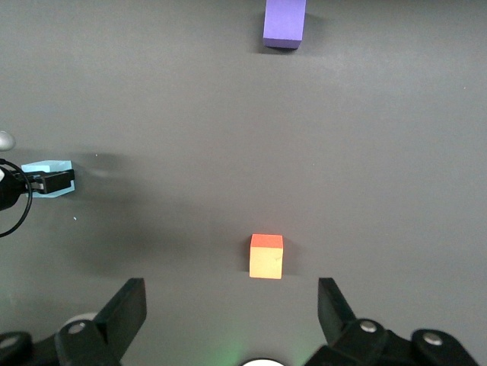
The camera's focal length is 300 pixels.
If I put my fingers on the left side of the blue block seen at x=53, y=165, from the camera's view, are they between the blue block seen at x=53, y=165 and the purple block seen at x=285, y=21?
No.
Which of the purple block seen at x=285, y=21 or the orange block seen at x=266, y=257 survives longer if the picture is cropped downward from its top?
The orange block.
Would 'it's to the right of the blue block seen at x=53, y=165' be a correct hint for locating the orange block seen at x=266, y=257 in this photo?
Yes.
